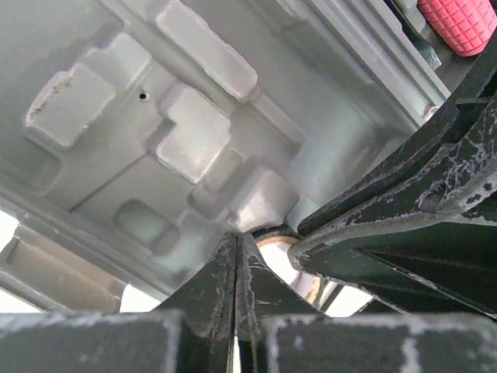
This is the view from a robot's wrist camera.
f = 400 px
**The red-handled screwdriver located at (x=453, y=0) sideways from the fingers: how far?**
9 centimeters right

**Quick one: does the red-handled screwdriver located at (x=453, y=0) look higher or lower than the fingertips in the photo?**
higher

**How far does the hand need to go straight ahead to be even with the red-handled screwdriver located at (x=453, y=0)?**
8 centimeters

